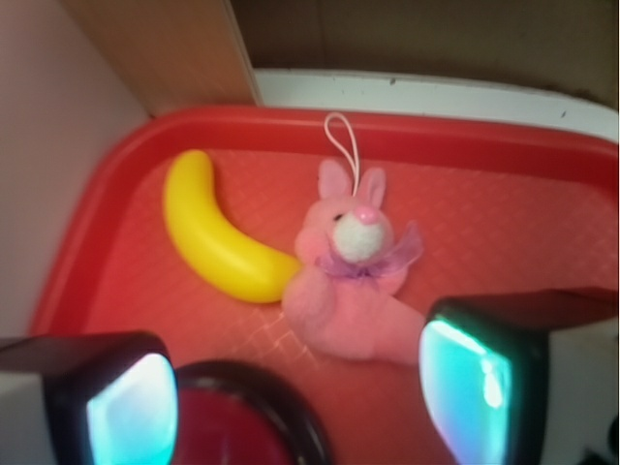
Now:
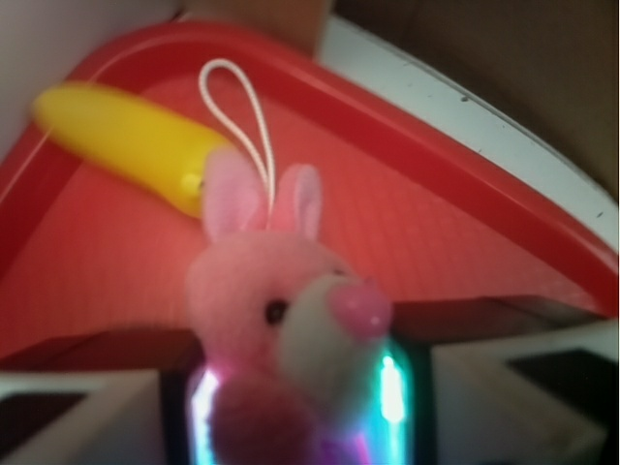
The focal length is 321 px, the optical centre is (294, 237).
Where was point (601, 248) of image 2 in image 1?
[566, 140]
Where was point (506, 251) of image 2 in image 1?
[480, 181]
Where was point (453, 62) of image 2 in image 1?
[370, 58]
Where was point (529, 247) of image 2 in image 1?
[500, 169]
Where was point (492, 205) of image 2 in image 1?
[447, 149]
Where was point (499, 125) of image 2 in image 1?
[432, 86]
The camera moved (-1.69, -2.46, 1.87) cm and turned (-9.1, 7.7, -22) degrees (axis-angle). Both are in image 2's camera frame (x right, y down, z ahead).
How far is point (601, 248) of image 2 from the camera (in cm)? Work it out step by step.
Same point in image 1: (566, 140)
Lens distortion: too large to triangulate
Depth ≈ 12.6 cm
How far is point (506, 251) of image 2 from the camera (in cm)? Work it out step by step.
Same point in image 1: (480, 181)
Lens distortion: too large to triangulate
Depth ≈ 13.6 cm
